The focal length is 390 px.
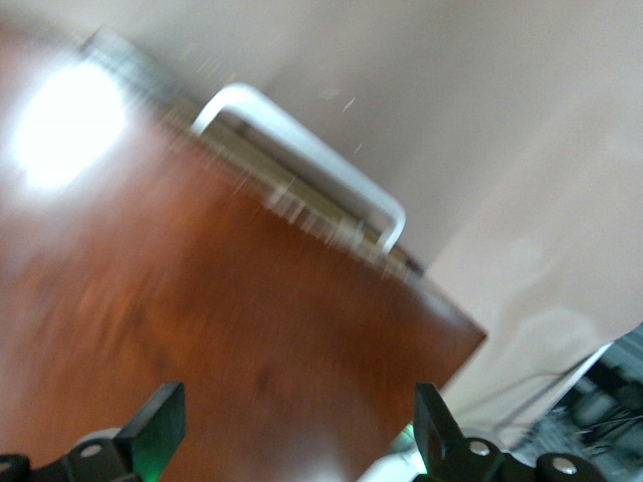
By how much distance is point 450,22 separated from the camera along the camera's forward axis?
40.8 centimetres

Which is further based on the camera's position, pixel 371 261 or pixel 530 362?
pixel 530 362

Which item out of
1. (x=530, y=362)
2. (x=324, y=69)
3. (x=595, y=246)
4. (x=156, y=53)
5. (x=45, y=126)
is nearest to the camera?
(x=45, y=126)

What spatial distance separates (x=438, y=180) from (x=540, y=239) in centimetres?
19.6

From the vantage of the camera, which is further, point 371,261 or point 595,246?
point 595,246

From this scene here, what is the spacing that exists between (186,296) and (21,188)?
0.095 meters

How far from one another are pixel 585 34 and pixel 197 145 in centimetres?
48.6

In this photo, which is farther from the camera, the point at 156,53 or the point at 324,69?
the point at 324,69

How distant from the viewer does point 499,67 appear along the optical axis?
0.440 meters

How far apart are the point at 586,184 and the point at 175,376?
1.856ft

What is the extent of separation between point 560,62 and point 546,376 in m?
0.497

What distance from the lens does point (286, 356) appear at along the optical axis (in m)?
0.259

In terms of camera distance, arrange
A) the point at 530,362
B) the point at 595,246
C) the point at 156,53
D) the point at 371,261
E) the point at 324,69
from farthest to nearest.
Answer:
the point at 530,362 > the point at 595,246 > the point at 324,69 > the point at 156,53 > the point at 371,261

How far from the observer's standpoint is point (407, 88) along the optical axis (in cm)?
42.5

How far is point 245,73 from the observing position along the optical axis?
379 millimetres

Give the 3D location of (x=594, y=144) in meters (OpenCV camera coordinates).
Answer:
(0.358, -0.134, 0.511)

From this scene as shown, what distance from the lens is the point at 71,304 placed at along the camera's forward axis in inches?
8.28

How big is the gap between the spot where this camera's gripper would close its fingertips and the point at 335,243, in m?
0.097

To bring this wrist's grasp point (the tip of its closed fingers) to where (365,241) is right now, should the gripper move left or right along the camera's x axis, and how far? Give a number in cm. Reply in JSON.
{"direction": "right", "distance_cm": 3.6}

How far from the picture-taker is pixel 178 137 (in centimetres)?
19.2

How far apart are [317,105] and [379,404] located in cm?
29.4

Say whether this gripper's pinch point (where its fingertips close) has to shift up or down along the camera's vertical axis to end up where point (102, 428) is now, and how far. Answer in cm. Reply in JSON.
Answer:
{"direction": "down", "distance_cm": 5.4}

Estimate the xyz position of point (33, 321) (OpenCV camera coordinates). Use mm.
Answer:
(-158, 41, 209)

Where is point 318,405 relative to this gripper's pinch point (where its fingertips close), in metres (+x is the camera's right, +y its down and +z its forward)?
(0.006, 0.054, 0.119)

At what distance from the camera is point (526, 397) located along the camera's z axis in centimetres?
67.2

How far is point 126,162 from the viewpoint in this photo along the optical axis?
191mm

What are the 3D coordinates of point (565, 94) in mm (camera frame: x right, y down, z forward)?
(295, -185, 473)
